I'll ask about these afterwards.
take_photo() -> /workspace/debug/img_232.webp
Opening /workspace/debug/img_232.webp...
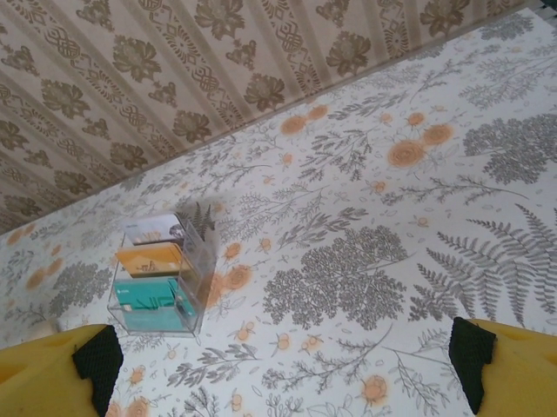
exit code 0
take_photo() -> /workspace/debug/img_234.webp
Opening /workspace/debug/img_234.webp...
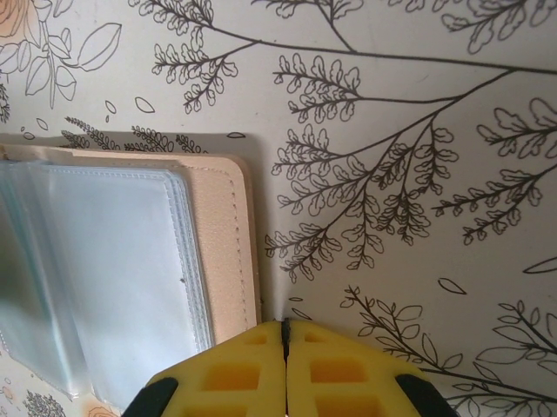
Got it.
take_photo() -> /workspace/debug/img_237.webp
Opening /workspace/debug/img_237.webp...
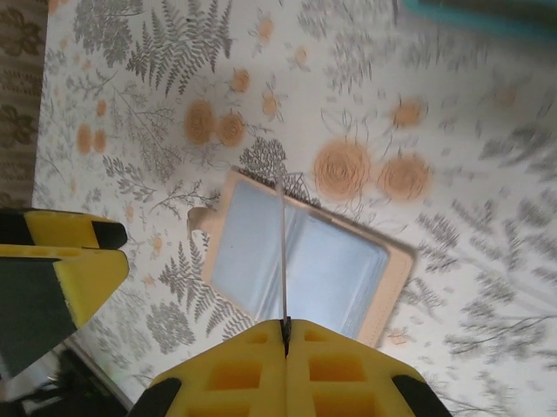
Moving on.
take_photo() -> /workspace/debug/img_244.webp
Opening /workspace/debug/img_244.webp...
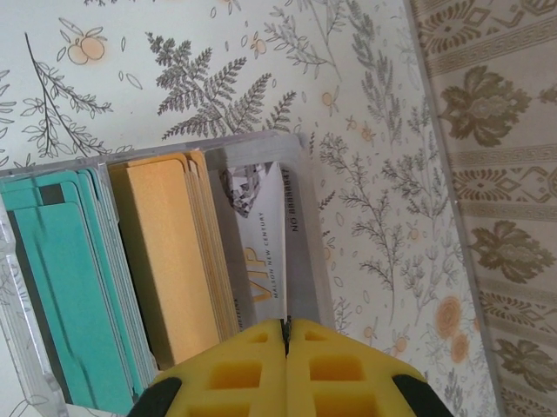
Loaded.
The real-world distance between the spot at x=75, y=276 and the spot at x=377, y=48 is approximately 0.243 metres.
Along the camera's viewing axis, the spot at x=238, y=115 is 0.198 metres out.
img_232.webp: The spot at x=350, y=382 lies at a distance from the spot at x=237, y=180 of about 0.304 metres.
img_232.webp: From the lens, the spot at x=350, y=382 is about 0.285 metres away.
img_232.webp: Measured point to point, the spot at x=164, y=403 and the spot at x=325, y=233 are 0.244 metres apart.
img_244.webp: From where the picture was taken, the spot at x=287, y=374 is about 0.065 metres away.
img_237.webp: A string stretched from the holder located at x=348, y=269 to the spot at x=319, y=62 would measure 0.141 metres.
